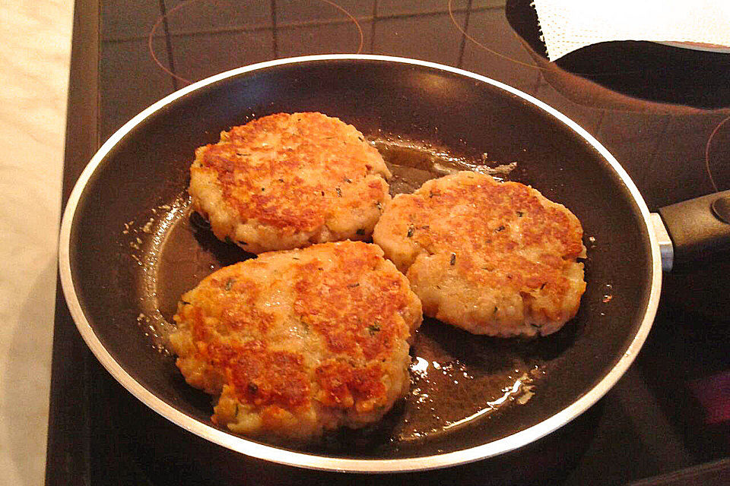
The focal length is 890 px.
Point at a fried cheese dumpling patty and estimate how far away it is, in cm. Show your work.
Pixel: (300, 339)
Edges: (177, 360), (419, 321)
Apparent size = √((419 - 177)² + (360 - 321)²) = 245 px
Physical size ≈ 11.3 cm
Distance from the camera = focal length · physical size / apparent size = 890 · 11.3 / 245 = 41.0 cm
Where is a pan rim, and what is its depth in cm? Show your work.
Pixel: (318, 459)
Edges: (63, 277), (647, 332)
Apparent size = √((647 - 63)² + (332 - 277)²) = 587 px
Physical size ≈ 24.6 cm
Distance from the camera = focal length · physical size / apparent size = 890 · 24.6 / 587 = 37.3 cm
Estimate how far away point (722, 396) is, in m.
0.443
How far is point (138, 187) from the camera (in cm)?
49.1
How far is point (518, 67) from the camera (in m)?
0.615
